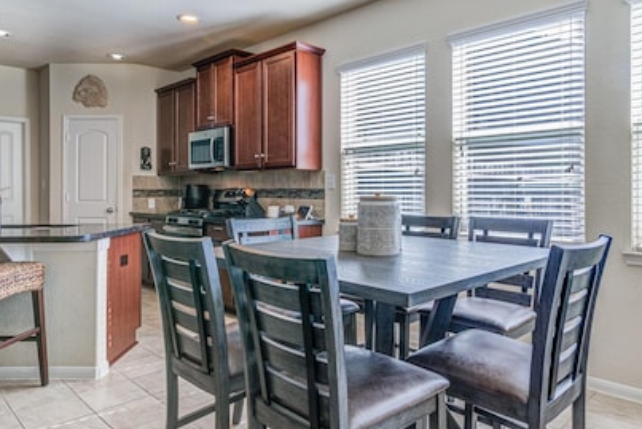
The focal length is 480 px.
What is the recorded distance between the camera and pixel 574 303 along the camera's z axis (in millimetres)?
1381

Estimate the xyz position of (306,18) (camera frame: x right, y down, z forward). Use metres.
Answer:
(-0.13, -1.76, 4.22)

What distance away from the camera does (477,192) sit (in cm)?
324

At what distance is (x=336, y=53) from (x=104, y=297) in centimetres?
266

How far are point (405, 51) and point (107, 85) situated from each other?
152 inches

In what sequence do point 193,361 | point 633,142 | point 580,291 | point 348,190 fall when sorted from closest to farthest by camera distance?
point 580,291 → point 193,361 → point 633,142 → point 348,190

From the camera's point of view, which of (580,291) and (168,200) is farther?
(168,200)

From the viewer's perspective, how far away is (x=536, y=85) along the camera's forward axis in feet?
9.52

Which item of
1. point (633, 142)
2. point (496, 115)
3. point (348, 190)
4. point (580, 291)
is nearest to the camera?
point (580, 291)

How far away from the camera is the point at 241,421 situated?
7.95 feet

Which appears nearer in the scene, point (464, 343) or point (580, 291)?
point (580, 291)

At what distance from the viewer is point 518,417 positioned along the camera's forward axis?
4.53ft

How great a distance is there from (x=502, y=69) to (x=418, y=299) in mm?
2362

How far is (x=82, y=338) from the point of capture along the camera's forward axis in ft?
9.75

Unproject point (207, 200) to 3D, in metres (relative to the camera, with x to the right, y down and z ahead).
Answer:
(-1.36, -0.19, 5.84)

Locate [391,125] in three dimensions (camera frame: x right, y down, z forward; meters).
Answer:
(0.56, -0.71, 3.77)

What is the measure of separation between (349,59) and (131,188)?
3.29 metres

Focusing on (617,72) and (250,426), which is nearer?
(250,426)

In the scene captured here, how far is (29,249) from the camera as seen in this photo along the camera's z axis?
2.92m

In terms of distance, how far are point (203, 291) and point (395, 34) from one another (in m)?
2.85

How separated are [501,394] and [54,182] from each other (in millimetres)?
5744

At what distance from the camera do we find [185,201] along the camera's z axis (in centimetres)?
598

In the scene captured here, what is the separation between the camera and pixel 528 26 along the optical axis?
2.90 m
